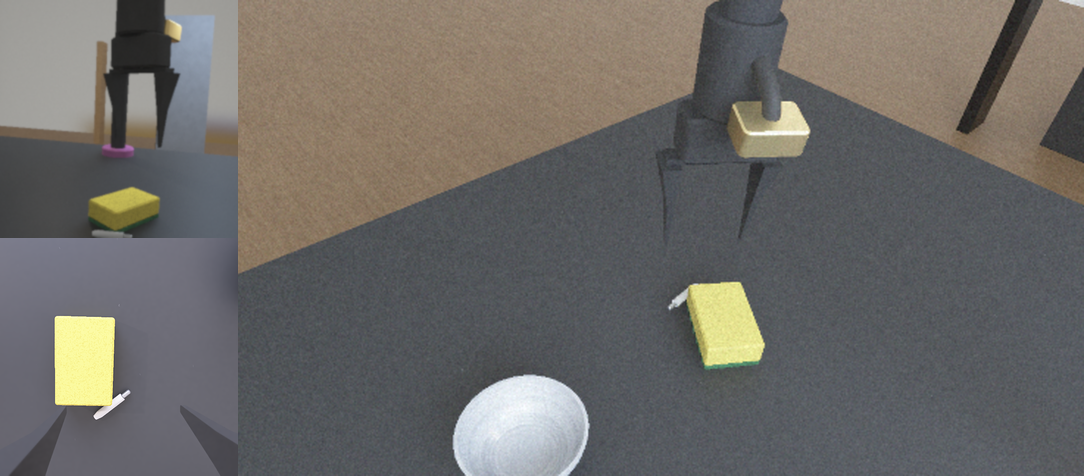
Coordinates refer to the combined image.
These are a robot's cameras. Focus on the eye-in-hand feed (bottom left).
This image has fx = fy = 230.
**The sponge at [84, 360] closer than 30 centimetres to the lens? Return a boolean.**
True

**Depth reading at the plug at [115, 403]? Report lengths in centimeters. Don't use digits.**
Twenty-six centimetres.

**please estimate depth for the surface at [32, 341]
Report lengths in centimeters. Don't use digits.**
Twenty-six centimetres.

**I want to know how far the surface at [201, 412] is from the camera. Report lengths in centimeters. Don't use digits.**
Twenty-eight centimetres.

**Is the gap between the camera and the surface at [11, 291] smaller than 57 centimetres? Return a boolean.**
True

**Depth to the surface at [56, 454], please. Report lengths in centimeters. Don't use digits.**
Twenty-eight centimetres.

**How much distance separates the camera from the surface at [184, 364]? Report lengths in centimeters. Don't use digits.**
Twenty-seven centimetres.

